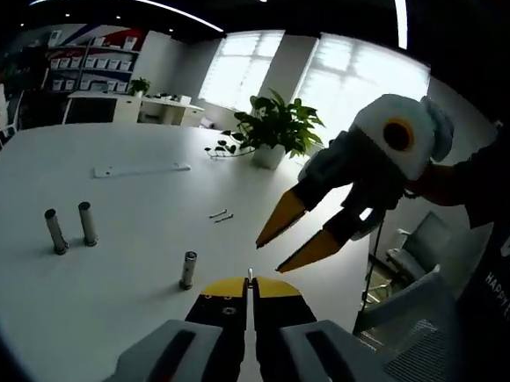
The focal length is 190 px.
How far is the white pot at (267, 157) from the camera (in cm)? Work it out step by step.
Physical size ≈ 13.9 cm
Opposite edges: (253, 157), (283, 157)
Apparent size = 283 − 253 = 30 px
Depth = focal length × physical size / apparent size = 190 × 13.9 / 30 = 88.0 cm
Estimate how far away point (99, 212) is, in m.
0.257
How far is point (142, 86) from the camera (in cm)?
241.7
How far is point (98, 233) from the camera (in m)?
0.221
